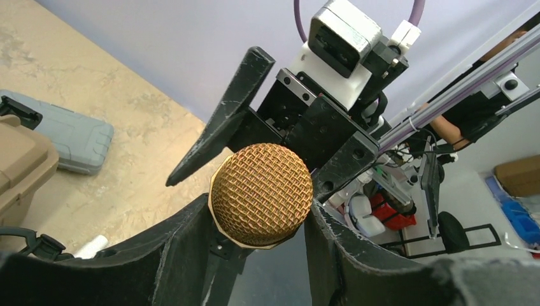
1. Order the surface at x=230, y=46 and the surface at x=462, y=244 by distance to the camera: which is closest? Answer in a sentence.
For the surface at x=230, y=46 versus the surface at x=462, y=244, closer to the camera is the surface at x=230, y=46.
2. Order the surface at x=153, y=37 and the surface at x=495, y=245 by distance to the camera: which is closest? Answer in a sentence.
For the surface at x=153, y=37 versus the surface at x=495, y=245, closer to the camera is the surface at x=153, y=37.
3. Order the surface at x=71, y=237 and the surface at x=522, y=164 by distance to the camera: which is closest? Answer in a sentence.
For the surface at x=71, y=237 versus the surface at x=522, y=164, closer to the camera is the surface at x=71, y=237.
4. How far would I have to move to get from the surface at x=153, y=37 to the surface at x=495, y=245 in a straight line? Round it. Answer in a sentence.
The actual distance between the surface at x=153, y=37 and the surface at x=495, y=245 is close to 2.8 m.
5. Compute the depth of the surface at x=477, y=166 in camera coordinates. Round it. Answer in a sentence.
The camera is separated from the surface at x=477, y=166 by 2.6 m.
